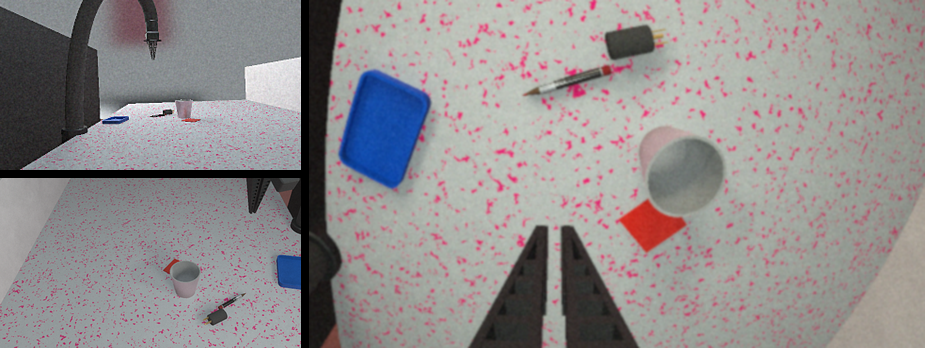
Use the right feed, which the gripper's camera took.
- Out of the cup at [680, 170] and the pen at [570, 81], which one is the farther away? Reply in plain English.
- Of the cup at [680, 170] and the pen at [570, 81], the more remote from the camera is the cup.
- From the viewpoint of this shot, is the tray at [383, 127] under 45 centimetres away?
- Yep
- Compute the depth of the spot at pixel [524, 175] in camera coordinates. Roughly is fine. Reply in plain English.
- The range from the camera to the spot at pixel [524, 175] is 39 centimetres.
- What's the camera's distance to the tile at [649, 225]? Roughly is fine. Reply in plain English.
- The tile at [649, 225] is at a depth of 44 centimetres.
- Which is nearer to the camera, would you say: the spot at pixel [591, 126] or the plug at [632, 41]? Reply in plain English.
- The spot at pixel [591, 126] and the plug at [632, 41] differ in depth, and the closer of them is the plug at [632, 41].
- How far away from the viewer does the spot at pixel [906, 285] sit? Roughly is fine. Reply in plain English.
- The spot at pixel [906, 285] sits 51 centimetres from the camera.
